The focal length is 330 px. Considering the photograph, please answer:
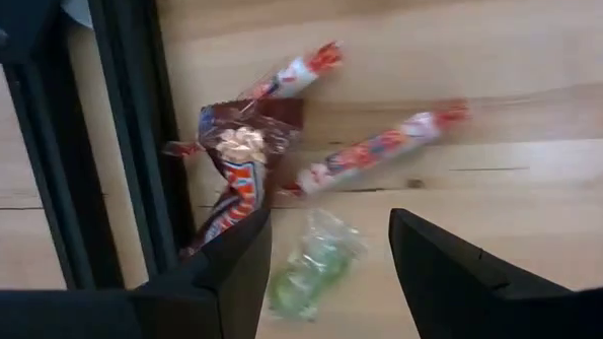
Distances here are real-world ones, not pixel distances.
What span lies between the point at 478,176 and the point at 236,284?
0.405 feet

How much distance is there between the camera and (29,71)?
0.161 meters

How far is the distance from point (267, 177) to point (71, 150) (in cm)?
11.0

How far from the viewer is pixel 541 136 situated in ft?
0.449

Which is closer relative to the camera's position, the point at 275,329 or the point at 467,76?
the point at 467,76

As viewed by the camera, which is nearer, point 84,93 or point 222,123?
point 222,123

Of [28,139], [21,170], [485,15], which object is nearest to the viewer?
[485,15]

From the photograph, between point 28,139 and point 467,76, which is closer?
point 467,76

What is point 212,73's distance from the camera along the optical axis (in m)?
0.160

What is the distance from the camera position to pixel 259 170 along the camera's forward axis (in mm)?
142

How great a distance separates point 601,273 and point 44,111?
27.5 centimetres

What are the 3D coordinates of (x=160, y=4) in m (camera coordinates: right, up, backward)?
(-0.068, 0.079, -0.156)

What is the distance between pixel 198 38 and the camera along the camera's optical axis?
157 mm

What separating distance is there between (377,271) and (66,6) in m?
0.193

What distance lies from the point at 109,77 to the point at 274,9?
8.1 cm

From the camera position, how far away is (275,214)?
0.172 m

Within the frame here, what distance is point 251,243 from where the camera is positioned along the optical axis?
7.8 cm

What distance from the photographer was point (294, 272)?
178mm

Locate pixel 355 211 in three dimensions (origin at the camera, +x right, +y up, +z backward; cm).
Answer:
(2.7, -2.1, -16.2)

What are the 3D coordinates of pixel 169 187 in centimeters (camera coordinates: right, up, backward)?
(-6.5, -0.9, -16.2)

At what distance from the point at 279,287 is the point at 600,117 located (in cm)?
16.7

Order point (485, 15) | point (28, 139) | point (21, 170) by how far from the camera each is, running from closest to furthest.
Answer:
1. point (485, 15)
2. point (28, 139)
3. point (21, 170)

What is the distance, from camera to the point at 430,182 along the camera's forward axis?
15.1cm
